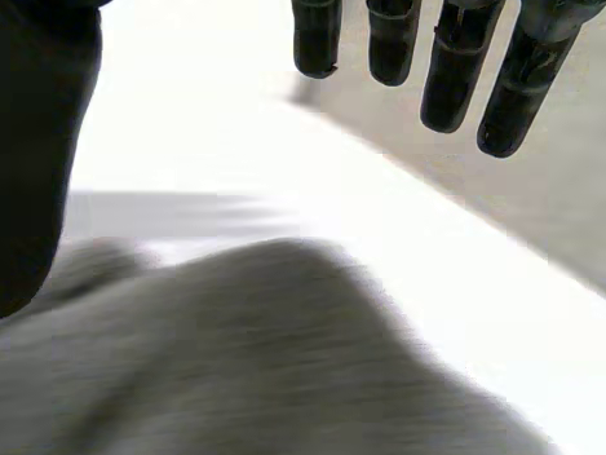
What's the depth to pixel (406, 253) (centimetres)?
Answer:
50.8 centimetres
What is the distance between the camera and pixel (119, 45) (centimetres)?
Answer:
68.6 centimetres
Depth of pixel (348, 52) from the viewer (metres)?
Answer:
0.880 metres
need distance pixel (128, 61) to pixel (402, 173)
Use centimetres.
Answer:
42.2 centimetres
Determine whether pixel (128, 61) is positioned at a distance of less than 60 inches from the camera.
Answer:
yes
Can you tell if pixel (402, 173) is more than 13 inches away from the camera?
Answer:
yes
